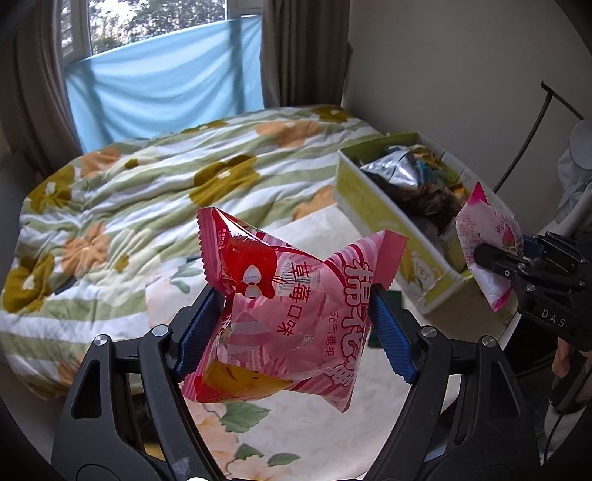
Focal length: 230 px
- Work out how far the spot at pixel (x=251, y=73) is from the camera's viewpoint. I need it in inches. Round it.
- About 48 in.
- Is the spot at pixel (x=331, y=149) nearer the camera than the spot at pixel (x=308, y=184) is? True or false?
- False.
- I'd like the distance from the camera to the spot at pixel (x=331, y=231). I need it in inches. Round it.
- About 17 in.
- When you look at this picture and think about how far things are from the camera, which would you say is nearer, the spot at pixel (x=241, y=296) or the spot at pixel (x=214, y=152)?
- The spot at pixel (x=241, y=296).
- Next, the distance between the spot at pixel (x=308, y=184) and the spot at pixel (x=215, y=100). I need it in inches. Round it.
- About 39 in.
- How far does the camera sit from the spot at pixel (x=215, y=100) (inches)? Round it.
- About 49 in.
